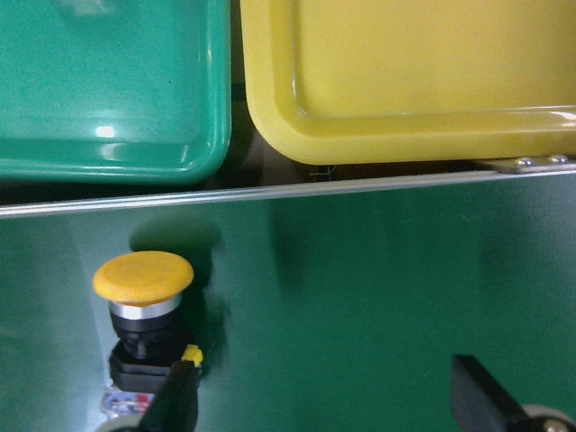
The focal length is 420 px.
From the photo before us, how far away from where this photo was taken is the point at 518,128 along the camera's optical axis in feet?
0.703

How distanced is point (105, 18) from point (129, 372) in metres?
0.187

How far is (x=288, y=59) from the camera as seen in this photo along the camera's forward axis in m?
0.224

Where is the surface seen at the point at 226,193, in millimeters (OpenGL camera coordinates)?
(-29, 10, -188)

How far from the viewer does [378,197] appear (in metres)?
0.178

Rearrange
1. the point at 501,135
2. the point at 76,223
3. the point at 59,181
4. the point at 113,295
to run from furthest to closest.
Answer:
the point at 59,181, the point at 501,135, the point at 76,223, the point at 113,295

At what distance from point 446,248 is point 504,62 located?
120 mm

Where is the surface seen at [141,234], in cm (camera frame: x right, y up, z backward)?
(-6.5, -0.8, -18.4)

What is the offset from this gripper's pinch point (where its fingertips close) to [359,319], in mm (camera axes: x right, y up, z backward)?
(20, 11, -31)

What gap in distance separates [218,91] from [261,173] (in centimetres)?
5.5

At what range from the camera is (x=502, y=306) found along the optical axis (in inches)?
7.40

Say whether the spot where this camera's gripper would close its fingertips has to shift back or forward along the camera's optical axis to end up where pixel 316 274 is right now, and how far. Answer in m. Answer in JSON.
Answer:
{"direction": "forward", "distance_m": 0.026}

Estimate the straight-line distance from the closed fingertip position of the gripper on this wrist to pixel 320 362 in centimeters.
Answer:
3.7

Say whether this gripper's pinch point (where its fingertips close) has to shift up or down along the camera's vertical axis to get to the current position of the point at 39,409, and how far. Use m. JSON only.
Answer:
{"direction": "down", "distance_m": 0.039}

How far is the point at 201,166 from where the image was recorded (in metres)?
0.224

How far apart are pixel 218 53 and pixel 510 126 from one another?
0.509ft

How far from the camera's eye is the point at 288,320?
192 millimetres

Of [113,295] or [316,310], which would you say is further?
[316,310]

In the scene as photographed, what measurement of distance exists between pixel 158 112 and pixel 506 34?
0.649ft

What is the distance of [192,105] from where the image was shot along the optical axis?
240mm

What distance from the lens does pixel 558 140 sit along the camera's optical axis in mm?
211

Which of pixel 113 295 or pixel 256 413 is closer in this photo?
pixel 113 295

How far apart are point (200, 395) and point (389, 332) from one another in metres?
0.095

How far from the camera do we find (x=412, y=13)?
22.5 cm

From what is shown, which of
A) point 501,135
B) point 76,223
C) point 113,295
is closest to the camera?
point 113,295

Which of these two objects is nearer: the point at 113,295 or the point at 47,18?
the point at 113,295

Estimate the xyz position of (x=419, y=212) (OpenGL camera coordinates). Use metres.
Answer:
(0.056, 0.001, -0.179)
